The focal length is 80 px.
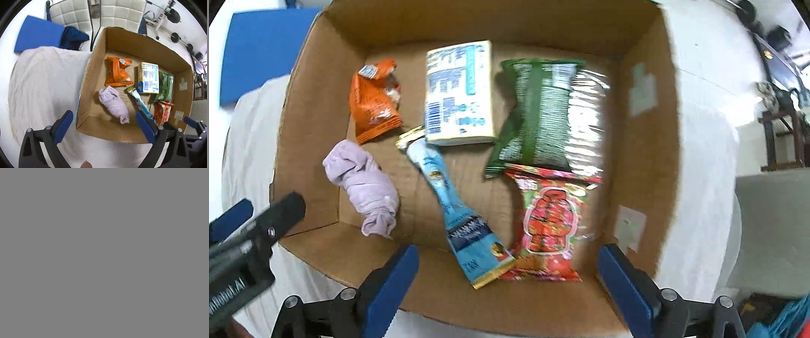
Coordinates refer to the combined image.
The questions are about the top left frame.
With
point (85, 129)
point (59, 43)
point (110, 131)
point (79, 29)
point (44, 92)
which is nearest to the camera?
point (85, 129)

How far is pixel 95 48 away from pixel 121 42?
99mm

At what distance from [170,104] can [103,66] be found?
0.267 m

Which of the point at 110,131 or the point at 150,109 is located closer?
the point at 110,131

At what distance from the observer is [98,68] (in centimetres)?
21.4

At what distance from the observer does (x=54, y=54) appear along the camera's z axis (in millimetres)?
256

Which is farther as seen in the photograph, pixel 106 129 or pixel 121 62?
pixel 121 62

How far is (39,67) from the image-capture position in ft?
0.814

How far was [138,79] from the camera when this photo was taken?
229 mm

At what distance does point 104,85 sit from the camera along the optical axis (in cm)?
23.8

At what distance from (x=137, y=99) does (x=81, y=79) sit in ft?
0.595

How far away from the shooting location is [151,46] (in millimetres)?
170

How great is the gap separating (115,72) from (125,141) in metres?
0.160

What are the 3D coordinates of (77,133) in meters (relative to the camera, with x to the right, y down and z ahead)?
(-0.089, 0.153, 0.221)

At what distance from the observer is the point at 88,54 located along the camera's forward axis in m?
0.257

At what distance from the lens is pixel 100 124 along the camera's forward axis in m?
0.187

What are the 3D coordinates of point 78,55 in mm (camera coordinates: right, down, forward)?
(-91, -115, 256)
